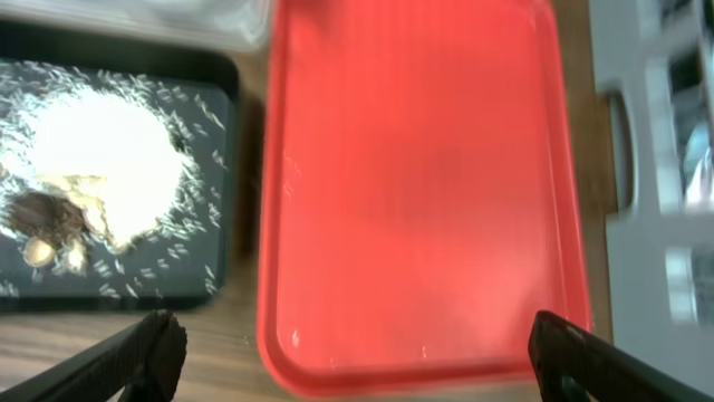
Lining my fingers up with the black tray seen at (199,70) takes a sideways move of 5in to the left.
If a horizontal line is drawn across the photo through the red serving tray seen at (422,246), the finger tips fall below it.
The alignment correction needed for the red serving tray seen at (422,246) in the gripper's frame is 2in to the right and 4in down.
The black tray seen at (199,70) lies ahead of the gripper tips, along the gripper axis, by 9in.
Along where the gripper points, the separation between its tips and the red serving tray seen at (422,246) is 8in.
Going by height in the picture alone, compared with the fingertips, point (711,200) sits higher.
